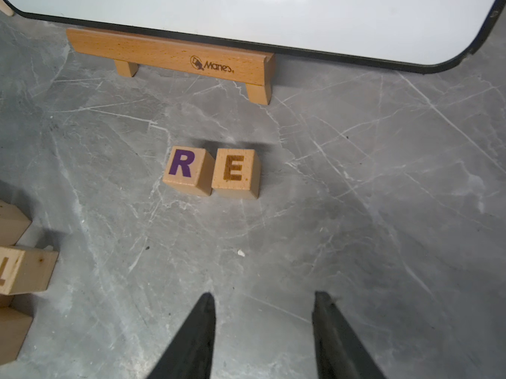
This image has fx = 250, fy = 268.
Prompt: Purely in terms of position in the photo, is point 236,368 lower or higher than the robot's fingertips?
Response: lower

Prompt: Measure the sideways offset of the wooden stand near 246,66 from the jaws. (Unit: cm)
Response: left by 0.8 cm

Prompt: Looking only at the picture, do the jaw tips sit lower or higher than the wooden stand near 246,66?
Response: lower

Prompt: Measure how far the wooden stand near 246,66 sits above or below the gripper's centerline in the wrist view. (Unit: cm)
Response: up by 6.7 cm

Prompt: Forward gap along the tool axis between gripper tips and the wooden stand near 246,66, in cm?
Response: 12.5 cm

